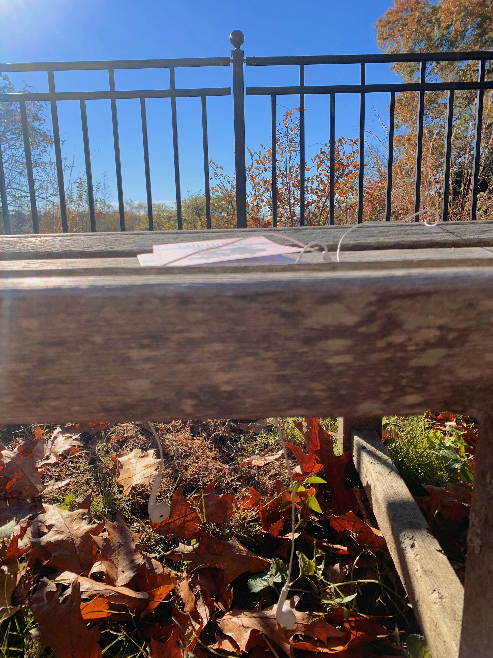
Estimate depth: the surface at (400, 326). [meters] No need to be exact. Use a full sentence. Seen from the camera, the surface at (400, 326) lies at a depth of 0.39 m.
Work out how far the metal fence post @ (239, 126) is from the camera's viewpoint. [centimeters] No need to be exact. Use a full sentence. The camera is separated from the metal fence post @ (239, 126) by 236 cm.
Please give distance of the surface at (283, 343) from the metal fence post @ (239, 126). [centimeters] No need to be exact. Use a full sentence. In the real scene, the surface at (283, 343) and the metal fence post @ (239, 126) are separated by 220 cm, point to point.
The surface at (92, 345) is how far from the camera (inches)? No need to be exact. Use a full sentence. Measured from the camera, the surface at (92, 345) is 15 in away.
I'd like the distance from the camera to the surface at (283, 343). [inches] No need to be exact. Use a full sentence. From the viewpoint of this photo, the surface at (283, 343) is 15 in away.
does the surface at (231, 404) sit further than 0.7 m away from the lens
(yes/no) no
